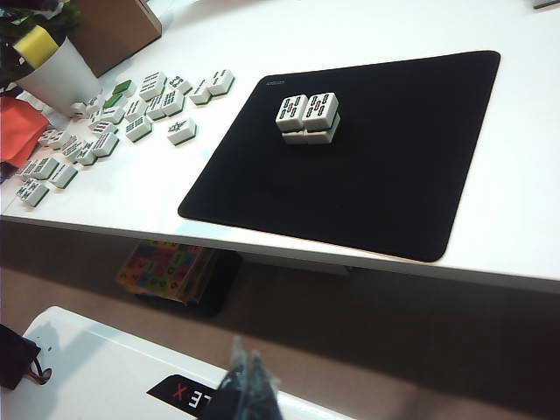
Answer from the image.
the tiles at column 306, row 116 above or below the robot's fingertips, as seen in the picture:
above
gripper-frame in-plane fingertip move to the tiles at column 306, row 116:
right by 3 centimeters / down by 8 centimeters
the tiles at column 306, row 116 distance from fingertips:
42 centimeters
